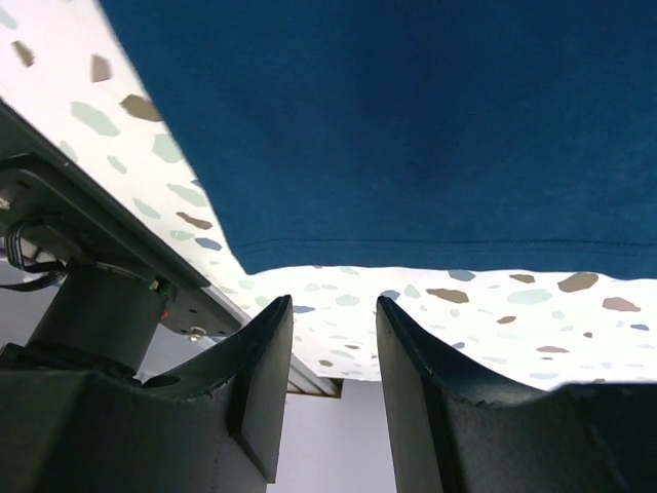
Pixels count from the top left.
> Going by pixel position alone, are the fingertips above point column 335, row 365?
yes
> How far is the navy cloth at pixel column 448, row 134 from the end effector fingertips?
72 mm
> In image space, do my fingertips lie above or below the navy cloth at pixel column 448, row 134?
below
